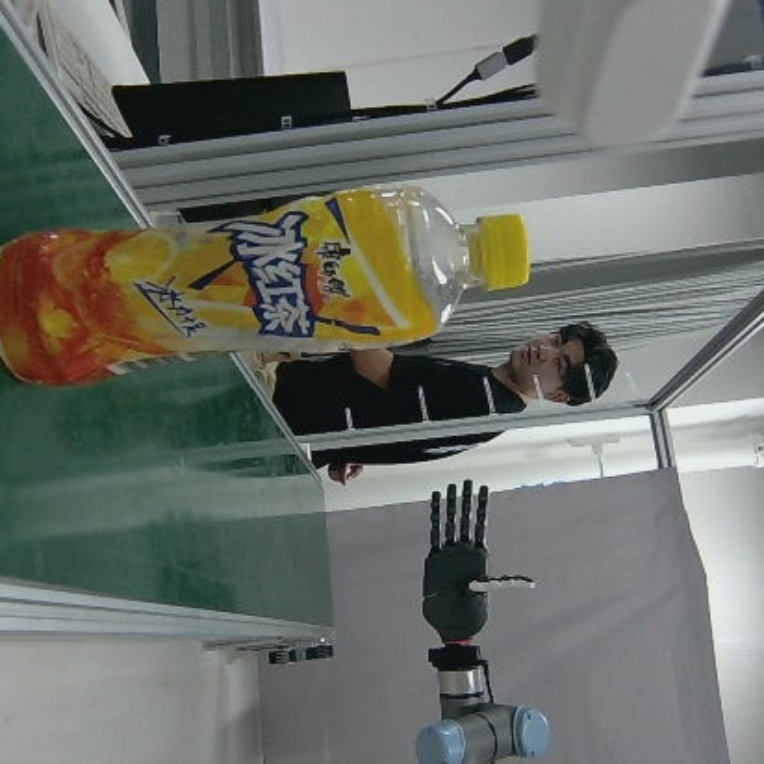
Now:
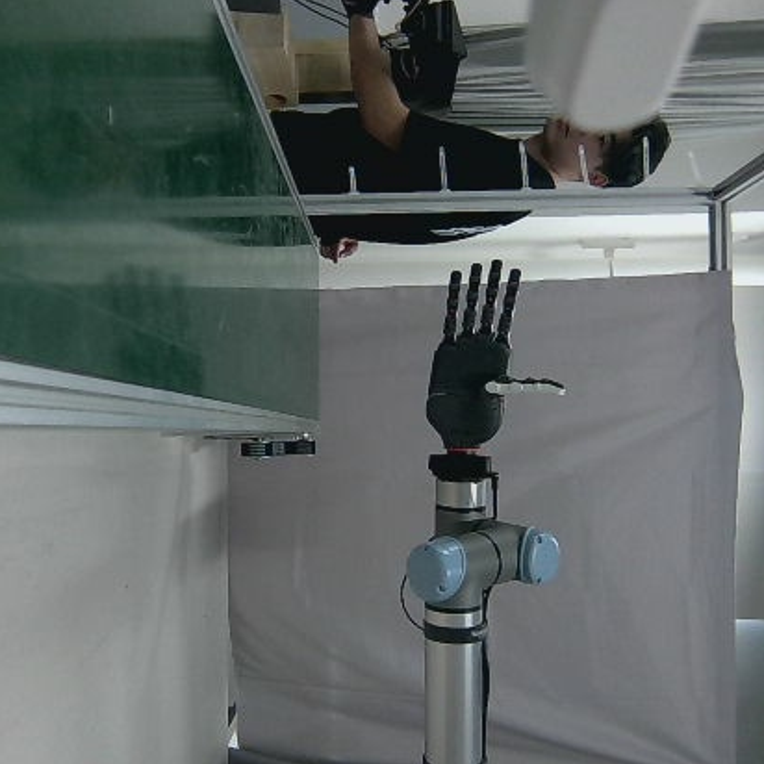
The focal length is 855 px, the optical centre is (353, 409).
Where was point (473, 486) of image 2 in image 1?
[469, 674]
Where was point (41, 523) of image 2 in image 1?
[117, 723]
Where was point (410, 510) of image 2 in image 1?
[423, 702]
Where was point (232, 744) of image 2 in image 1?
out of view
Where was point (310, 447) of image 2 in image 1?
[328, 651]
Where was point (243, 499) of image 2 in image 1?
[274, 705]
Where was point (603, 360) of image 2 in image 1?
[578, 553]
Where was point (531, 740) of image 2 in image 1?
out of view
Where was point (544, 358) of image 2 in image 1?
[527, 555]
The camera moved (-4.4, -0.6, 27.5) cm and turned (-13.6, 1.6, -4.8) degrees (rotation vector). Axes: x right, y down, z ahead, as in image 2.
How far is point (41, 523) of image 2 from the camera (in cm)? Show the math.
Match in image 1: (117, 723)
Lens distortion: small
Without the rotation = (117, 723) rotated by (13.6, -1.6, 4.8) degrees = (88, 489)
Parallax in x = 88 − 41 = 47 px
Pixels from centre = 88 − 353 = -265 px
Depth = (focal length × move right − pixels from centre × move ahead) ÷ parallax = (855 × (-4.4) − (-265) × 27.5) ÷ 47 = (-3762 − (-7287.5)) ÷ 47 = 3525.5 ÷ 47 = 75.0 cm
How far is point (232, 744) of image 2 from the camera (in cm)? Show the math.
Match in image 1: out of view, so can't triangulate
Estimated depth ≈ 164.1 cm
